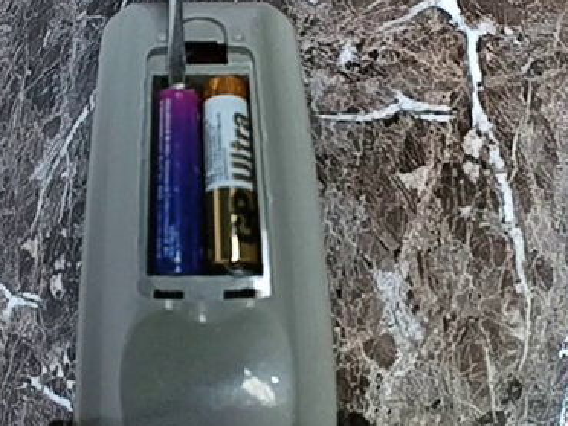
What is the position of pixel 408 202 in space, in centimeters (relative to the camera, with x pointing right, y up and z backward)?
(6.2, 0.5, -25.6)

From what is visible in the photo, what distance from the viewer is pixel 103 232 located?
96 mm

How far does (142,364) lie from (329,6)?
255mm

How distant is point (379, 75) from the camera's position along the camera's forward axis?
272 millimetres

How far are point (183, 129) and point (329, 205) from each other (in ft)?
0.554

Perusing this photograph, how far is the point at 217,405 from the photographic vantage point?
0.084 m

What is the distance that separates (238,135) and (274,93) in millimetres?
15

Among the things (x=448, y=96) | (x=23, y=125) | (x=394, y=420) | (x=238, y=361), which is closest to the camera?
(x=238, y=361)

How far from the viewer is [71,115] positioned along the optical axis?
332 mm

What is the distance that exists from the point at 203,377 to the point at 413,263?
0.593ft

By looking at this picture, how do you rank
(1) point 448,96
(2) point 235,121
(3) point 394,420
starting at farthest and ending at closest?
(1) point 448,96, (3) point 394,420, (2) point 235,121

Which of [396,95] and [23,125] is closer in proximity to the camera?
[396,95]

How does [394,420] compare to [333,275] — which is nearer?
[394,420]

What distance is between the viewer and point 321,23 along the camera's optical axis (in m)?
0.288

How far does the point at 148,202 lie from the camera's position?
9.8 cm

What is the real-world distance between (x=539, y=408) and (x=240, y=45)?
211 millimetres

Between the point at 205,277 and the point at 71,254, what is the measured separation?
0.247m

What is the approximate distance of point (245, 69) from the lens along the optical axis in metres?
0.116

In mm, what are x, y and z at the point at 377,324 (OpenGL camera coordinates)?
(46, -54, -249)

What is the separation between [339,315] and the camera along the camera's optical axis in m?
0.256

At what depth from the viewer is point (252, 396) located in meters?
0.085

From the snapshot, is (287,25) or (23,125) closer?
(287,25)

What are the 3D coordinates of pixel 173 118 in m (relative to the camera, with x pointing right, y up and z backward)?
(-0.023, 0.020, -0.106)
